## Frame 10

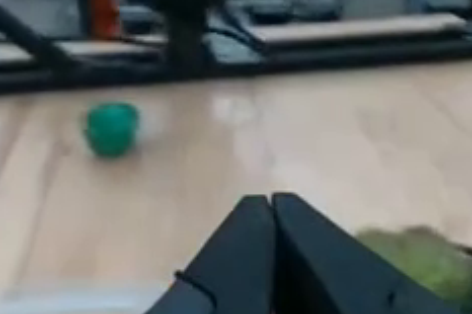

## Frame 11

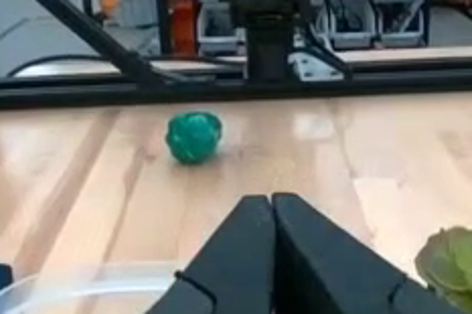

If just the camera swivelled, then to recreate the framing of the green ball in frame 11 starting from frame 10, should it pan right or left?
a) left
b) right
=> a) left
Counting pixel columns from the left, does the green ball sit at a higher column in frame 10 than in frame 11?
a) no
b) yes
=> a) no
